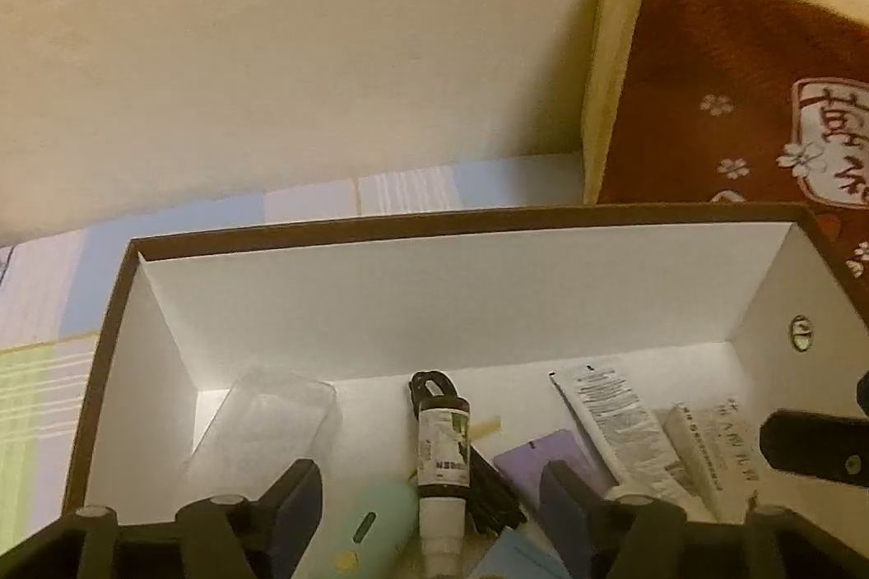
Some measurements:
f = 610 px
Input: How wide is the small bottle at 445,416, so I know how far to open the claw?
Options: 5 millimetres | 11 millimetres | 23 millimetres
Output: 23 millimetres
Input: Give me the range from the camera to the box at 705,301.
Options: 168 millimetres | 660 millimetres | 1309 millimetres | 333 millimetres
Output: 333 millimetres
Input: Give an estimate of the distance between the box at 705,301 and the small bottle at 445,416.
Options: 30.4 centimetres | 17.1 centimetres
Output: 17.1 centimetres
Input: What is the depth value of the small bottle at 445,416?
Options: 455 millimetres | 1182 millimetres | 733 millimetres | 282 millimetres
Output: 282 millimetres
